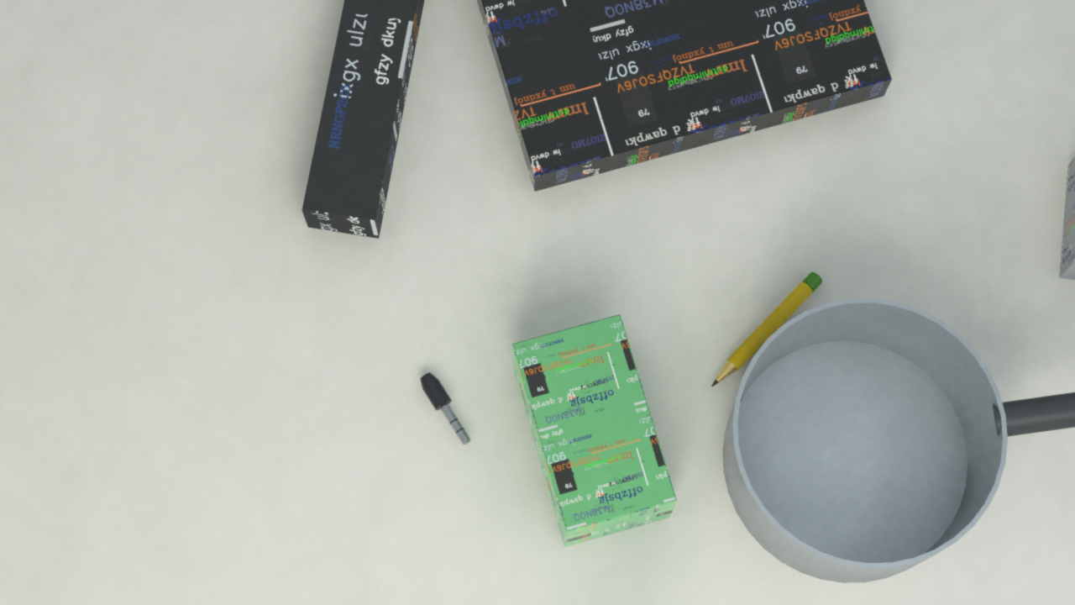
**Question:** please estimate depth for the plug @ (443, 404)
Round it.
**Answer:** 4 feet.

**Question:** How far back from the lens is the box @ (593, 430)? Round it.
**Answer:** 4 feet.

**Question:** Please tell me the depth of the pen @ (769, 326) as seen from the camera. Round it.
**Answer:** 4 feet.

